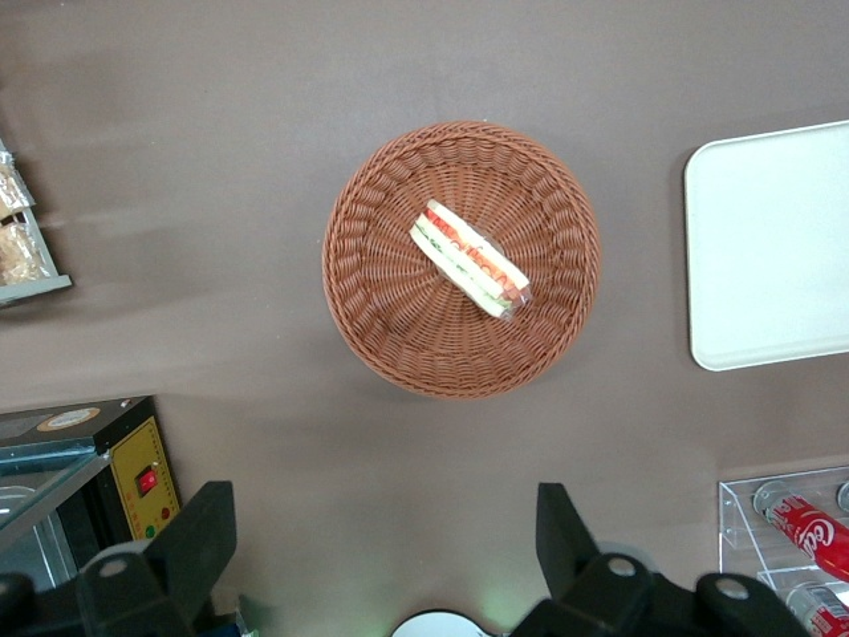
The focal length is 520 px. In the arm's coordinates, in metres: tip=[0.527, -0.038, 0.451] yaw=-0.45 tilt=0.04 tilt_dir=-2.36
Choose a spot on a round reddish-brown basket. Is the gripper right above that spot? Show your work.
Round reddish-brown basket: at (407, 321)
Going straight down, the gripper lands at: (420, 293)
Offset right in the picture ~ -0.015 m
Offset up in the picture ~ -0.033 m
Picture right, in the arm's axes = (cos(yaw), sin(yaw)) = (cos(-0.45), sin(-0.45)) = (0.900, -0.435)
Picture up, in the arm's axes = (-sin(yaw), cos(yaw)) = (0.435, 0.900)
Move = offset right * picture right + offset up * picture up = -0.015 * (0.900, -0.435) + (-0.033) * (0.435, 0.900) = (-0.028, -0.023) m
New position = tip + move = (0.527, -0.038) + (-0.028, -0.023) = (0.499, -0.061) m
Length of the move = sqrt((-0.028)**2 + (-0.023)**2) = 0.036 m
Lined up (within 0.02 m)? 0.036 >= 0.02, so no
